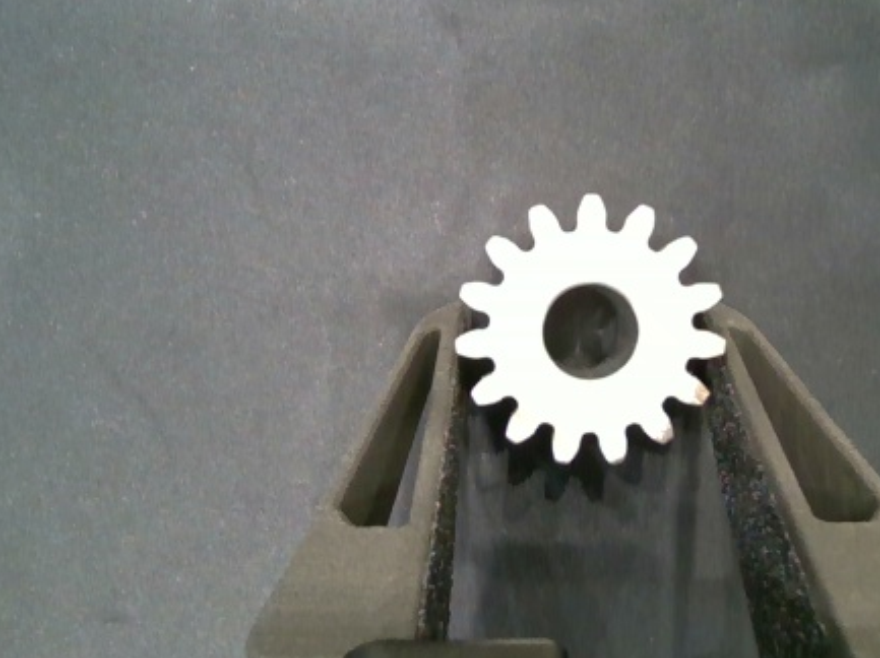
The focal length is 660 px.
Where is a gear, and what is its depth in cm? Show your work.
Pixel: (592, 265)
Endpoints: (590, 195), (590, 433)
Size in the image = 433 − 195 = 238 px
Real size ≈ 3.8 cm
Depth = focal length × real size / size in the image = 660 × 3.8 / 238 = 10.5 cm
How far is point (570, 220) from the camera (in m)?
0.124
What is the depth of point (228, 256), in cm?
12.7
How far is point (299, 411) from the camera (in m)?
0.128
